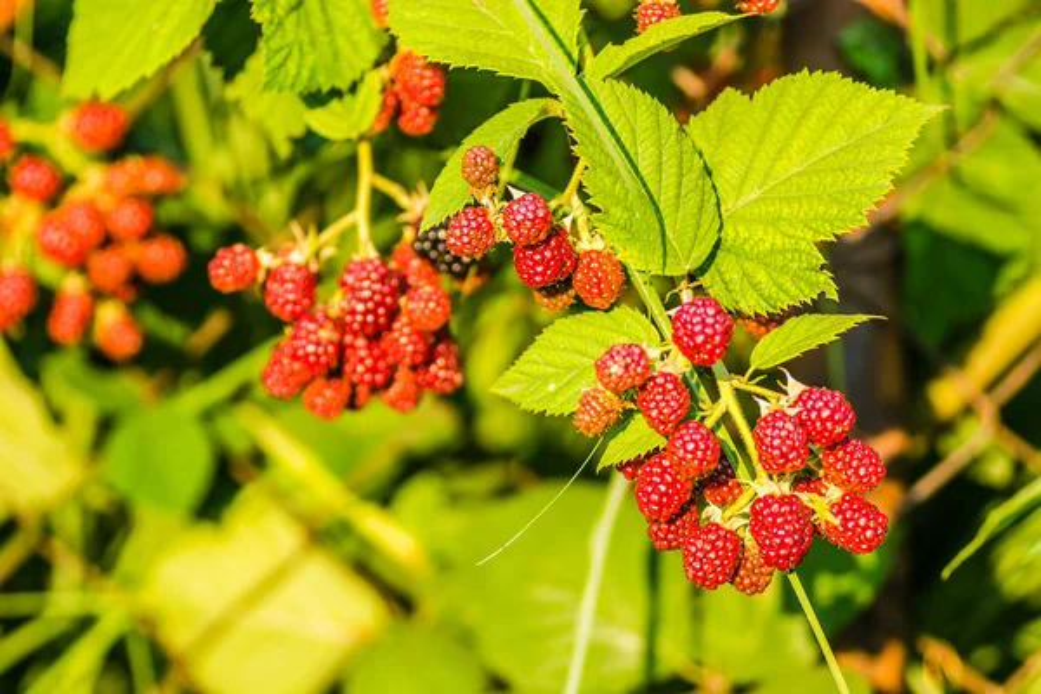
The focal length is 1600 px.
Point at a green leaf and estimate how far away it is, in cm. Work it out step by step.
Pixel: (797, 179)
Edge pixels: (720, 302), (856, 84)
Size in pixels = sqrt((856 - 720)^2 + (302 - 84)^2) = 257 px
Actual size: about 5.8 cm
Distance = focal length * actual size / size in pixels = 1600 * 5.8 / 257 = 36.1 cm
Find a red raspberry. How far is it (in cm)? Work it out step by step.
Pixel: (370, 295)
Edge pixels: (368, 335), (370, 259)
Size in pixels = sqrt((370 - 368)^2 + (335 - 259)^2) = 76 px
Actual size: about 2.0 cm
Distance = focal length * actual size / size in pixels = 1600 * 2.0 / 76 = 42.1 cm
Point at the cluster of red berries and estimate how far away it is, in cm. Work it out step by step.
Pixel: (351, 327)
Edge pixels: (210, 278), (460, 366)
Size in pixels = sqrt((460 - 210)^2 + (366 - 278)^2) = 265 px
Actual size: about 7.0 cm
Distance = focal length * actual size / size in pixels = 1600 * 7.0 / 265 = 42.3 cm
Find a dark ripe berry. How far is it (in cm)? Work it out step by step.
Pixel: (781, 530)
Edge pixels: (771, 495), (793, 568)
Size in pixels = sqrt((793 - 771)^2 + (568 - 495)^2) = 76 px
Actual size: about 1.6 cm
Distance = focal length * actual size / size in pixels = 1600 * 1.6 / 76 = 33.7 cm
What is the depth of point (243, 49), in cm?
44.2
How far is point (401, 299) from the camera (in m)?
0.422
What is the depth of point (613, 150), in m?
0.338
